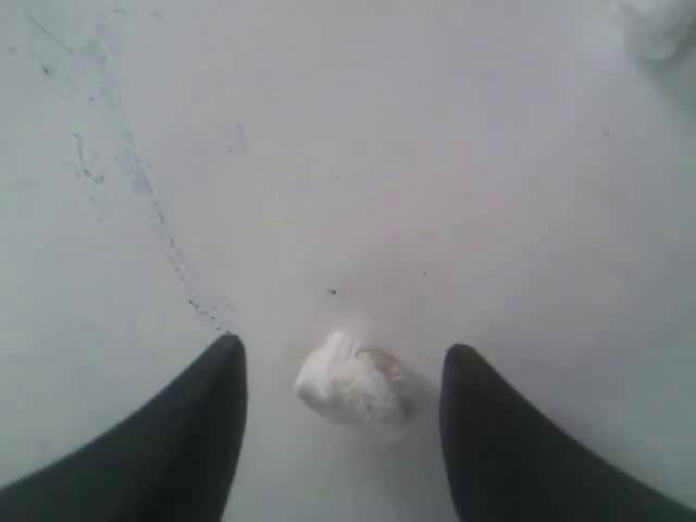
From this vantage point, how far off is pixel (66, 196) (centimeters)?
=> Its depth is about 14.1 cm.
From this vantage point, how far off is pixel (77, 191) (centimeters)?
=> Its depth is about 14.1 cm.
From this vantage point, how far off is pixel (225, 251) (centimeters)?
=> Its depth is about 13.9 cm.
